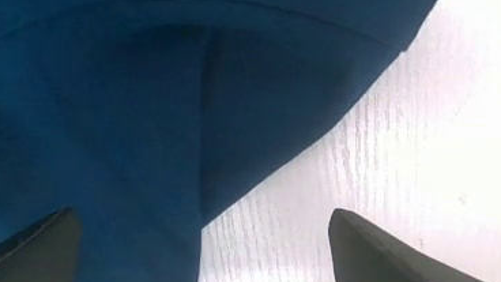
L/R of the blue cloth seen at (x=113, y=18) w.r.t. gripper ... left
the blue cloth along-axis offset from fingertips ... 7.7 cm
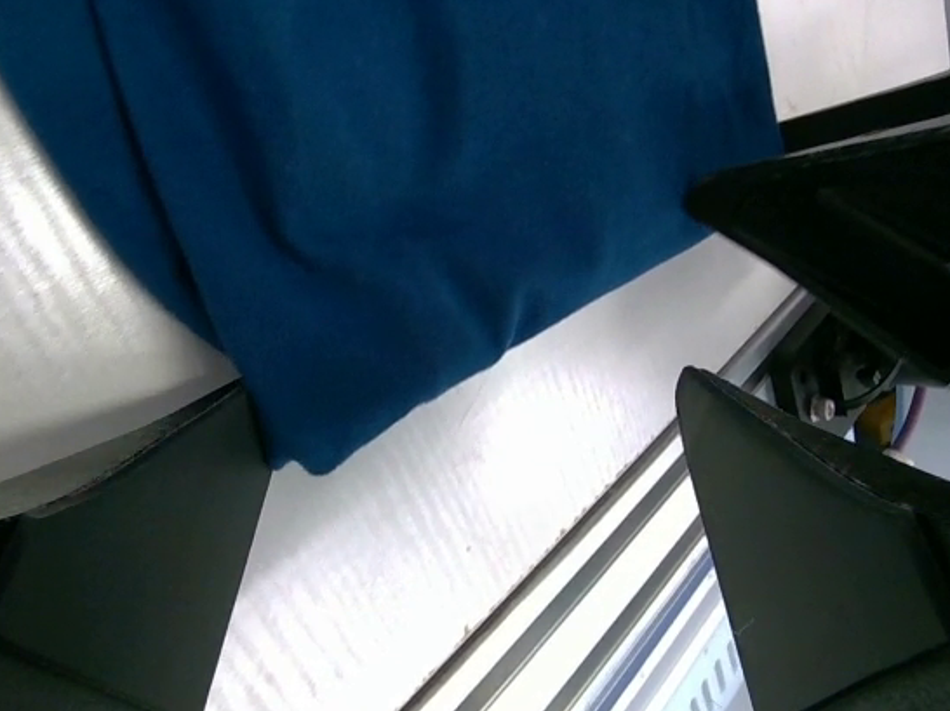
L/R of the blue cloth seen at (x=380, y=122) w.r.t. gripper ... left
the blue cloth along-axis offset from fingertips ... 4.4 cm
